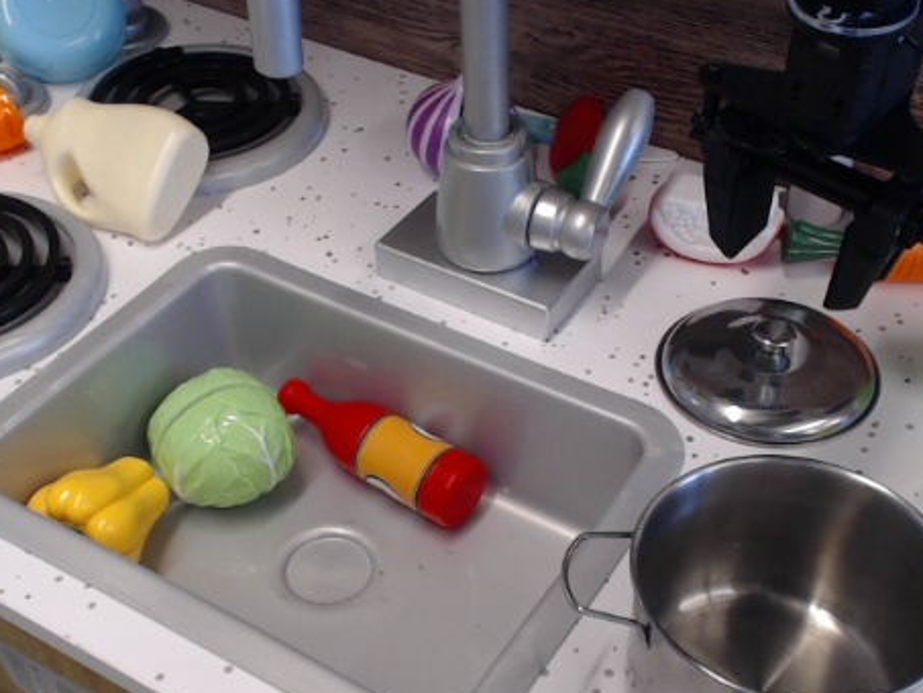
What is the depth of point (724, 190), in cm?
45.6
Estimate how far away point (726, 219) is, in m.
0.465
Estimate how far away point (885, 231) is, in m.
0.418
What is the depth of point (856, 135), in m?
0.413
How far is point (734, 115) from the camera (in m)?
0.445
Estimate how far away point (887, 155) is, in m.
0.410
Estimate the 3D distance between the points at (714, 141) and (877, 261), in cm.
7.2
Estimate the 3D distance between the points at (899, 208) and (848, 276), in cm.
3.4
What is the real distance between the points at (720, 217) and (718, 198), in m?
0.008
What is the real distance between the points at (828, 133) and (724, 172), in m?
0.046
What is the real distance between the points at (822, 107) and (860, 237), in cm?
4.7
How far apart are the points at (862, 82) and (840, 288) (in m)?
0.079
